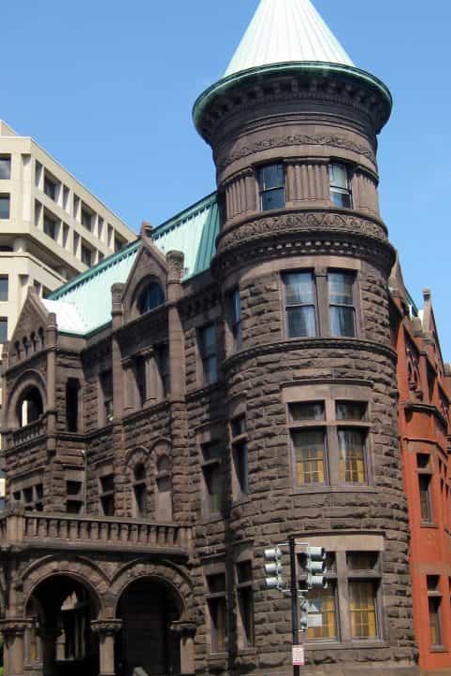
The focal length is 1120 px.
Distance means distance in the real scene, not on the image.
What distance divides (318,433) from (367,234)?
654 cm

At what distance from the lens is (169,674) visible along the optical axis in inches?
1508

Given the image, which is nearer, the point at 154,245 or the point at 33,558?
the point at 33,558

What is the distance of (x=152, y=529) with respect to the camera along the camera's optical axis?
37.4 meters

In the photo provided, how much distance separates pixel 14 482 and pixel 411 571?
19.6 meters

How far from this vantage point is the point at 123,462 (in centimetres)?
4171

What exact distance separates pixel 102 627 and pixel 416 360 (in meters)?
15.7

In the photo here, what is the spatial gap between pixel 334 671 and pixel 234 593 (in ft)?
14.8

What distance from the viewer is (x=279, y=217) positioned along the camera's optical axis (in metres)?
34.4

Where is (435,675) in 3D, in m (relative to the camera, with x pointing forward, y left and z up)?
(35.21, -6.58, -10.58)

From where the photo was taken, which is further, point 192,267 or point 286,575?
point 192,267

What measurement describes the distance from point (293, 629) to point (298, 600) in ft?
3.50

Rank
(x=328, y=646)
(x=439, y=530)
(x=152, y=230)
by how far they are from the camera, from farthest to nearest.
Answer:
(x=152, y=230) > (x=439, y=530) > (x=328, y=646)

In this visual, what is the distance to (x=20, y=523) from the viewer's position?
34.5m

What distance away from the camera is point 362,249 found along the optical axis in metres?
34.8

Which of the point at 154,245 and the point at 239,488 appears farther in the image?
the point at 154,245

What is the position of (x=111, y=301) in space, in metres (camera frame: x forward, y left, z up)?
(45.83, 4.68, 1.50)

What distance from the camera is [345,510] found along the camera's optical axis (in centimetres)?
3216

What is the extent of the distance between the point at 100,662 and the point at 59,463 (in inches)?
426

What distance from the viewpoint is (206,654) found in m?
36.1

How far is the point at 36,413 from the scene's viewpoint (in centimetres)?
5356

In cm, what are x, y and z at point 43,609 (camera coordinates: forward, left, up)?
(4200, 686, -1023)

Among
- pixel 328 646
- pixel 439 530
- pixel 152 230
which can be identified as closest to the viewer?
pixel 328 646
